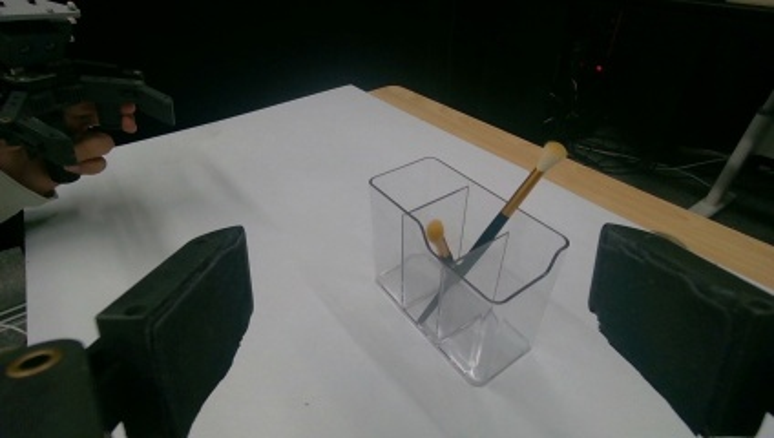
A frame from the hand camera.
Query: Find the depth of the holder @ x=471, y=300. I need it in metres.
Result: 0.225 metres.
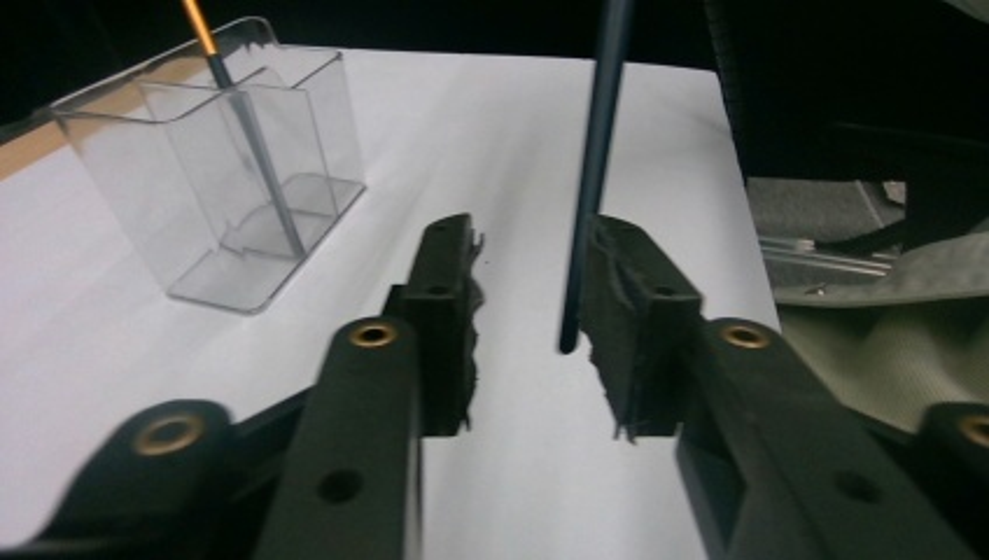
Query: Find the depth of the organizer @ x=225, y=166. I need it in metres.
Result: 0.211 metres.
